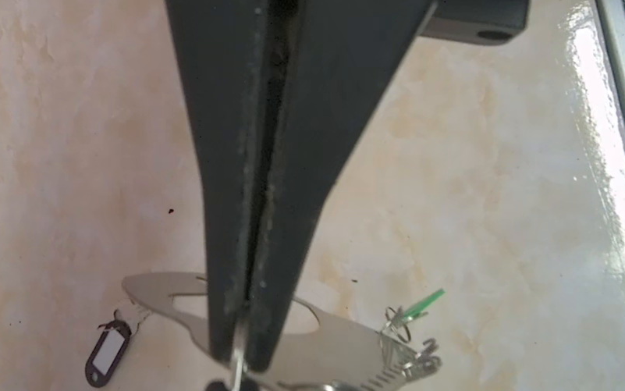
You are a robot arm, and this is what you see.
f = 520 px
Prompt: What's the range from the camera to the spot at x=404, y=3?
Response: 7.8 centimetres

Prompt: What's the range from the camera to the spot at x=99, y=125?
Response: 41.8 centimetres

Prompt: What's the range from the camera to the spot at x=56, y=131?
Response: 42.6 centimetres

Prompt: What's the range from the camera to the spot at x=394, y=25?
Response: 7.9 centimetres

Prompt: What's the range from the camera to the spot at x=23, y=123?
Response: 43.3 centimetres

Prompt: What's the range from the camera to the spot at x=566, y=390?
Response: 34.0 centimetres

